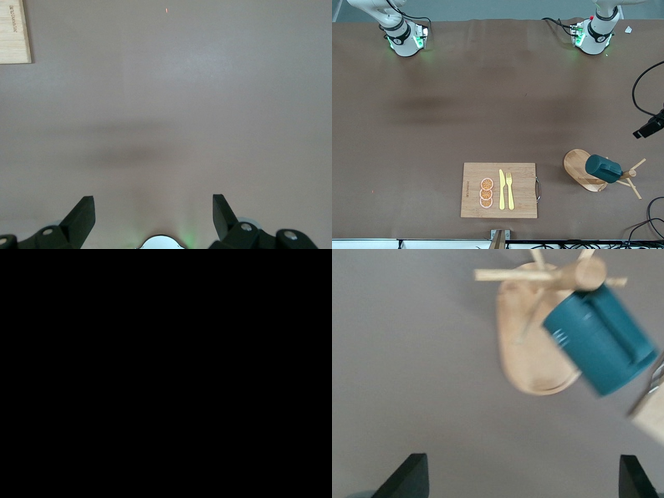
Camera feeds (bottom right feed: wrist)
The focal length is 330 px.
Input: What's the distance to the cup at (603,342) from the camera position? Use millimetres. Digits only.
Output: 293
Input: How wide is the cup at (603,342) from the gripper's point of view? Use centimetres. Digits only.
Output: 9.4
